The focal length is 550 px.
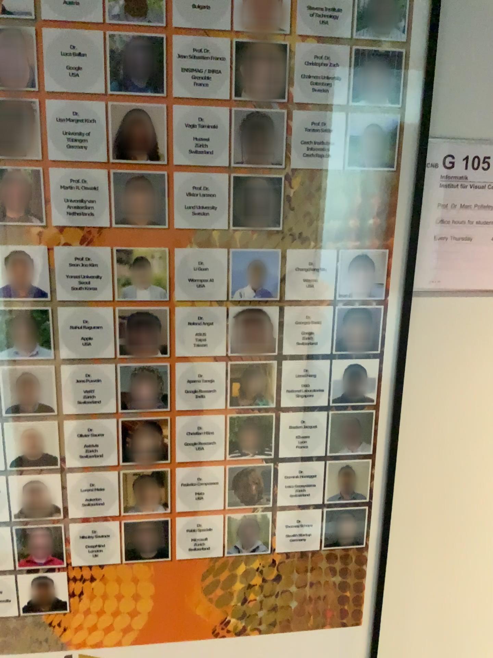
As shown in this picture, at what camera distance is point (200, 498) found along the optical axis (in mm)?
819

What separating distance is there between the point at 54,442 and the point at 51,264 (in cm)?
25

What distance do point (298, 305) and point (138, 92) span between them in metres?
0.34

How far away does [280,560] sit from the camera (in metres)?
0.86

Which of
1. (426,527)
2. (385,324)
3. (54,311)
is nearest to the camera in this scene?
(54,311)

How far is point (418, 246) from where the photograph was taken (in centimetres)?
79

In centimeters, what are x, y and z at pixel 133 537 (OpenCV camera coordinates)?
(-17, 32, 82)

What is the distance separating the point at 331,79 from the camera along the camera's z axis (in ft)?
2.32

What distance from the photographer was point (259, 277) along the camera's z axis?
75cm

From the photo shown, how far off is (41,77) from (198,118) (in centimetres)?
19

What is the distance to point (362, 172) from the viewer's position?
74 cm

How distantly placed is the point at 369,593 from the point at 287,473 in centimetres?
28

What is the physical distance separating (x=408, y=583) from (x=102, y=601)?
505mm

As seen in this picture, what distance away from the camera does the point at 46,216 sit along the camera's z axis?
2.30 ft

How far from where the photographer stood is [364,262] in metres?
0.77

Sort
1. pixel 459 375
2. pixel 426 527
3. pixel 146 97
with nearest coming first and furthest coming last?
1. pixel 146 97
2. pixel 459 375
3. pixel 426 527

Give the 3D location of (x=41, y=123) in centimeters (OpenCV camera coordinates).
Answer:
(-25, -24, 67)

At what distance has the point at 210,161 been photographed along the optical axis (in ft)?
2.32

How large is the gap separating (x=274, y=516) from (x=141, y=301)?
39 cm

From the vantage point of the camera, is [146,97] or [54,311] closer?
[146,97]

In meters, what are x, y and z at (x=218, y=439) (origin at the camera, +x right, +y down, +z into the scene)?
(-0.04, 0.17, 0.80)

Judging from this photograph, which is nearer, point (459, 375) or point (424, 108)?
point (424, 108)
